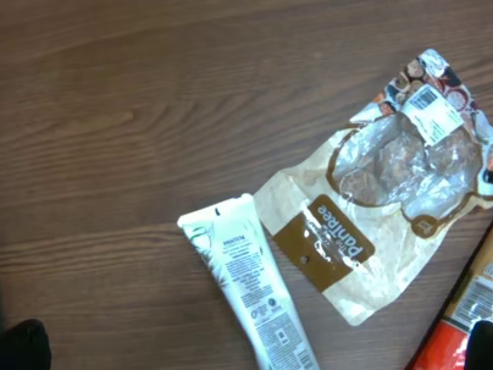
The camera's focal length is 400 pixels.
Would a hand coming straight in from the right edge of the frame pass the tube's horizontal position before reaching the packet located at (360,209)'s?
no

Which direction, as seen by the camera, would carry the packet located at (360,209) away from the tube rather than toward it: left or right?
right

